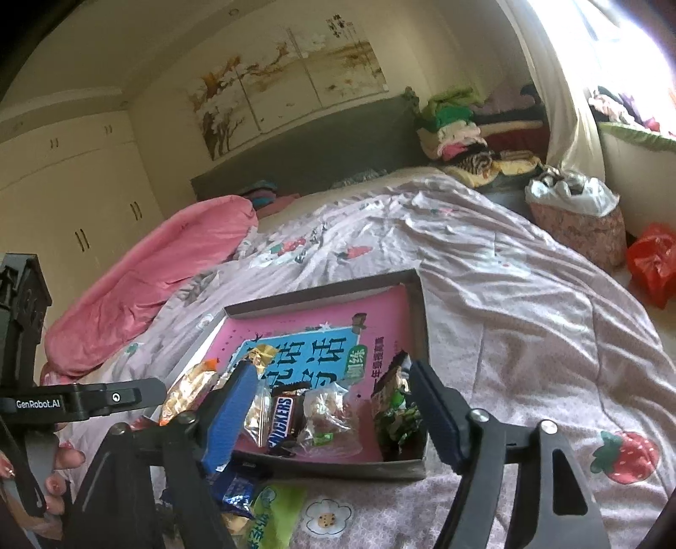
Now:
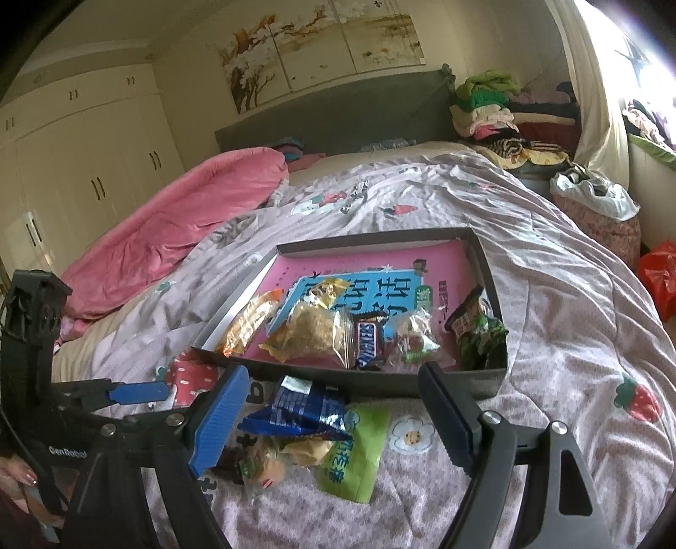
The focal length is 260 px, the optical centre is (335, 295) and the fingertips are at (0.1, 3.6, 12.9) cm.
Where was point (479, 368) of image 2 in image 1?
[390, 458]
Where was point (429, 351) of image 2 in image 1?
[335, 435]
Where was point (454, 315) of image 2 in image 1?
[376, 387]
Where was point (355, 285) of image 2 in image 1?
[290, 349]
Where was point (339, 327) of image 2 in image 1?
[256, 404]
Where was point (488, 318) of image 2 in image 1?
[405, 395]
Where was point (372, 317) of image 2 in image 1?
[294, 390]
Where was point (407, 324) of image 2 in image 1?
[313, 405]
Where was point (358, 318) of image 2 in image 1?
[282, 390]
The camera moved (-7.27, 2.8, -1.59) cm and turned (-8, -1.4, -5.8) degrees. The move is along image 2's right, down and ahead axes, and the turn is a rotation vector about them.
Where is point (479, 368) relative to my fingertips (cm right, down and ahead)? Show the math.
Match in image 1: (390, 458)
Lens distortion: too large to triangulate
Depth ≈ 15.9 cm
Right of the camera ≈ 10.2 cm
Down from the camera ≈ 5.2 cm
Offset = (right, down, depth) − fingertips = (10.2, 5.2, 15.9) − (0.1, 3.6, 12.9) = (10.1, 1.6, 3.0) cm
Between the fingers? no
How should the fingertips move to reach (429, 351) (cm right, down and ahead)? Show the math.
Match in image 1: (335, 435)
Lens distortion: too large to triangulate
Depth ≈ 17.6 cm
Right of the camera ≈ 6.8 cm
Down from the camera ≈ 4.1 cm
Offset = (right, down, depth) − fingertips = (6.8, 4.1, 17.6) − (0.1, 3.6, 12.9) = (6.7, 0.5, 4.7) cm
Between the fingers? no
